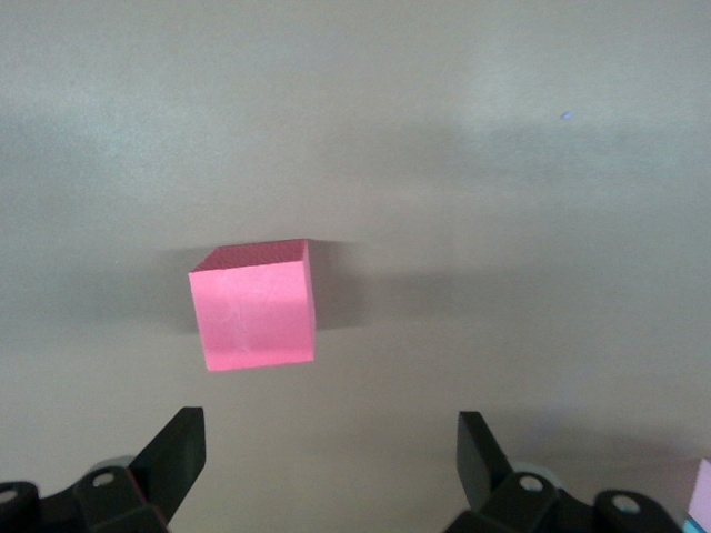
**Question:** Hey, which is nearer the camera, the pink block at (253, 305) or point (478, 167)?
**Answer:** the pink block at (253, 305)

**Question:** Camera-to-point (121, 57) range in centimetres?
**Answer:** 24.6 centimetres

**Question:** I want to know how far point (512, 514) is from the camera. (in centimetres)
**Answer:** 9.2 centimetres

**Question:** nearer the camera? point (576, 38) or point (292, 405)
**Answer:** point (576, 38)

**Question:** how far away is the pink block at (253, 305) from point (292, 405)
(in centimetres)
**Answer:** 11.9 centimetres

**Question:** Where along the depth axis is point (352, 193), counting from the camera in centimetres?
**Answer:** 27.8 centimetres

